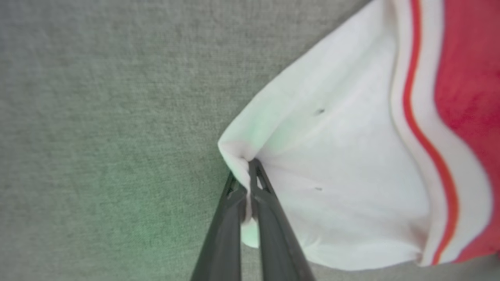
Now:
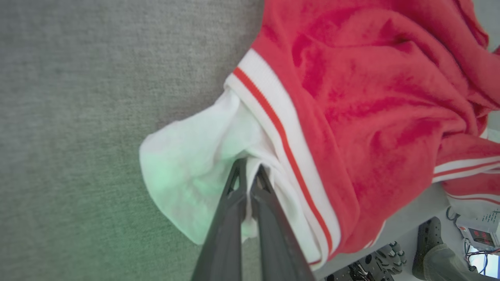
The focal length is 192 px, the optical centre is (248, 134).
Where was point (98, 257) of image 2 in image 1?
out of view
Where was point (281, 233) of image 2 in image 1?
on the gripper
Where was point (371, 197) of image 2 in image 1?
out of view
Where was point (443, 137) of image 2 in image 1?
out of view
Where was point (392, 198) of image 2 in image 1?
out of view
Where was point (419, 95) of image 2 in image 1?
out of view
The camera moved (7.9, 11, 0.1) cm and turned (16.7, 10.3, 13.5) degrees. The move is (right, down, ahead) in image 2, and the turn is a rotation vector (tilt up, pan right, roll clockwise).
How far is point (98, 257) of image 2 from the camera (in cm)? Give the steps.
Match in image 1: out of view, so can't triangulate
Depth ≈ 8.5 cm
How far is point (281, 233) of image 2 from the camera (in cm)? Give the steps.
Match in image 1: it moves with the camera, so can't triangulate
Depth ≈ 6.1 cm
